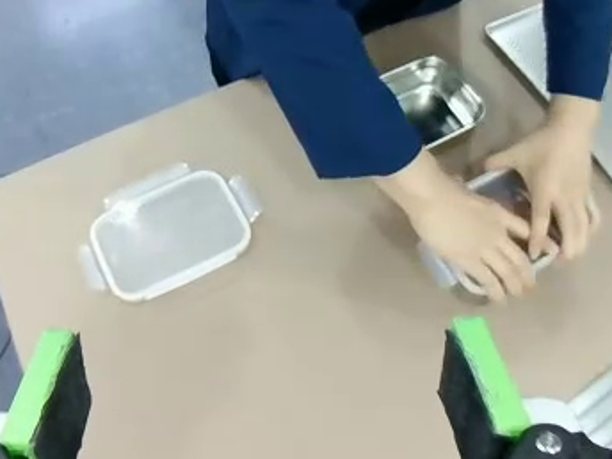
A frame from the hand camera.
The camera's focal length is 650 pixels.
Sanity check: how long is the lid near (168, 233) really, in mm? About 225 millimeters.
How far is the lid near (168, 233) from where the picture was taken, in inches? About 31.3 inches.
